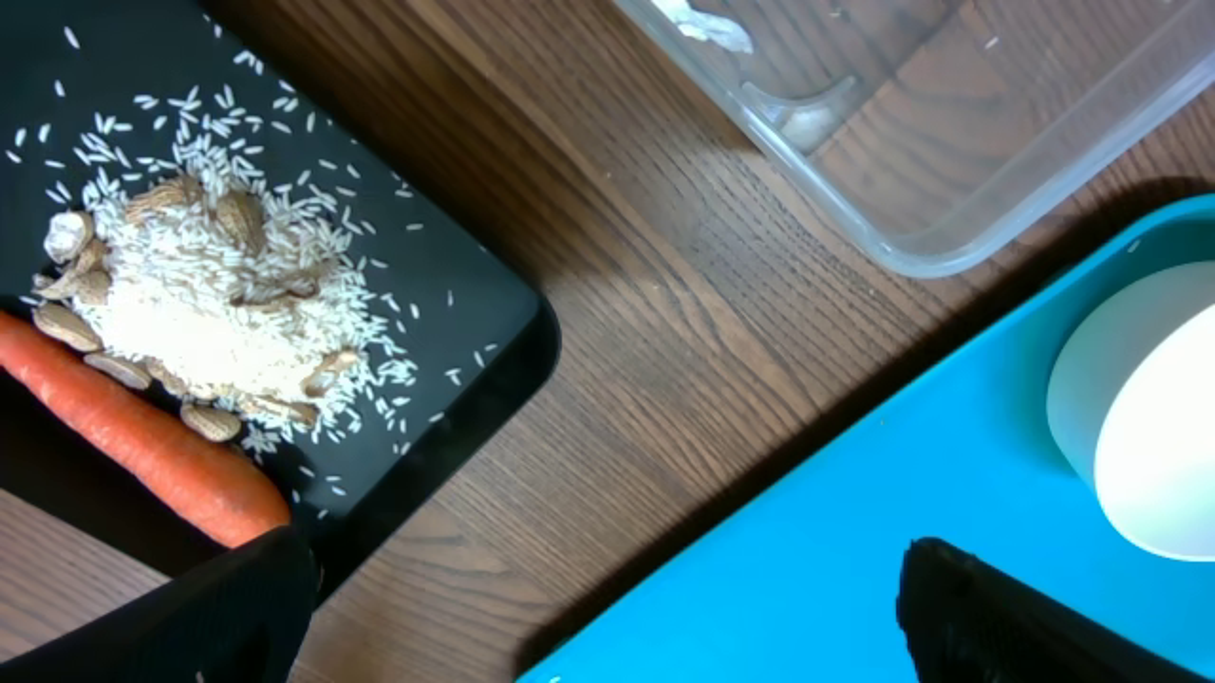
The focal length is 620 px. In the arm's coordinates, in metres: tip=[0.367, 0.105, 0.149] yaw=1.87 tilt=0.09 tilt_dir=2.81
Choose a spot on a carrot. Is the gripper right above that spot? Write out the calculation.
Carrot: at (200, 477)
Where the gripper would land: (589, 277)
Offset right in the picture ≈ -0.153 m
Offset up in the picture ≈ -0.073 m
Picture right, in the arm's axes = (cos(yaw), sin(yaw)) = (cos(1.87), sin(1.87)) = (-0.295, 0.956)
Picture up, in the arm's axes = (-sin(yaw), cos(yaw)) = (-0.956, -0.295)
Move = offset right × picture right + offset up × picture up = -0.153 × (-0.295, 0.956) + (-0.073) × (-0.956, -0.295) = (0.115, -0.125) m
Goal = tip + move = (0.367, 0.105) + (0.115, -0.125) = (0.482, -0.020) m
Length of the move = √(0.115² + (-0.125)²) = 0.170 m
Lined up (within 0.02 m)? 0.170 ≥ 0.02, so no
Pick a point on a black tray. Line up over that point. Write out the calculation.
Black tray: at (158, 50)
Where the gripper would land: (589, 277)
Offset right in the picture ≈ -0.140 m
Offset up in the picture ≈ 0.080 m
Picture right, in the arm's axes = (cos(yaw), sin(yaw)) = (cos(1.87), sin(1.87)) = (-0.295, 0.956)
Picture up, in the arm's axes = (-sin(yaw), cos(yaw)) = (-0.956, -0.295)
Move = offset right × picture right + offset up × picture up = -0.140 × (-0.295, 0.956) + 0.080 × (-0.956, -0.295) = (-0.035, -0.157) m
Goal = tip + move = (0.367, 0.105) + (-0.035, -0.157) = (0.332, -0.052) m
Length of the move = √((-0.035)² + (-0.157)²) = 0.161 m
Lined up to begin with (within 0.02 m)? 0.161 ≥ 0.02, so no
